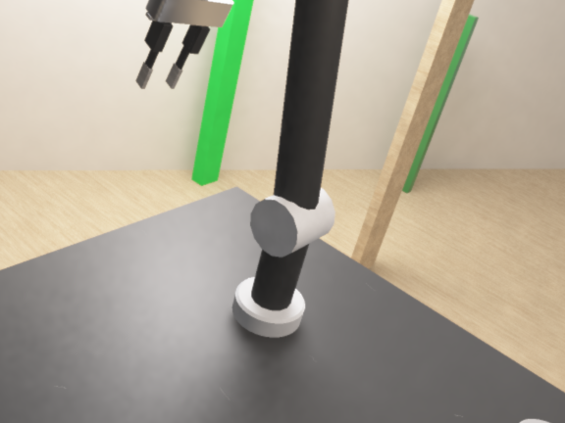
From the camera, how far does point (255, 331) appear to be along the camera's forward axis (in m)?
0.849

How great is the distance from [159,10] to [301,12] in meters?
0.218

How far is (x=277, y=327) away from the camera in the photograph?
2.770ft

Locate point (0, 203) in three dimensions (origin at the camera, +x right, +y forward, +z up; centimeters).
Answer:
(-120.2, 252.0, 3.5)

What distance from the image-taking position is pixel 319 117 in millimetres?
722

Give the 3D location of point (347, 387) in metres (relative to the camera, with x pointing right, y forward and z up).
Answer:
(0.090, 0.808, -0.243)

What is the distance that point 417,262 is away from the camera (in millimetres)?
2882

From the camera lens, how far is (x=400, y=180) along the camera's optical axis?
2.488m

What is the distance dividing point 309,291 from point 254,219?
9.06 inches

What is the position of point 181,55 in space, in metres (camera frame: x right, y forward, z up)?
(-0.154, 0.896, 0.239)

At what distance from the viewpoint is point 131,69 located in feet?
8.936

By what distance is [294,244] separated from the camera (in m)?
0.763

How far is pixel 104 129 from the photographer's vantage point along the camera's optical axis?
283.3cm

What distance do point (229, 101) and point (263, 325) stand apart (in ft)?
7.077

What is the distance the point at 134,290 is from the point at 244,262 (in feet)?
0.656

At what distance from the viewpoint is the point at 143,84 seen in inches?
34.77
